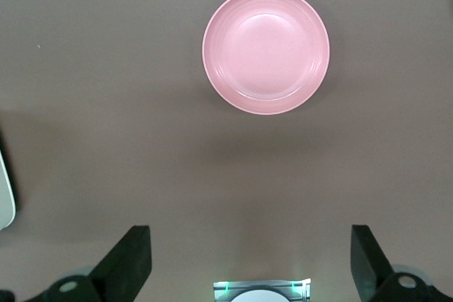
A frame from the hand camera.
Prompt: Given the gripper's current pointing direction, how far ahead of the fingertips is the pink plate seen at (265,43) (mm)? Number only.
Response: 392

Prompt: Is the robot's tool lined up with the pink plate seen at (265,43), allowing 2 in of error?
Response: no

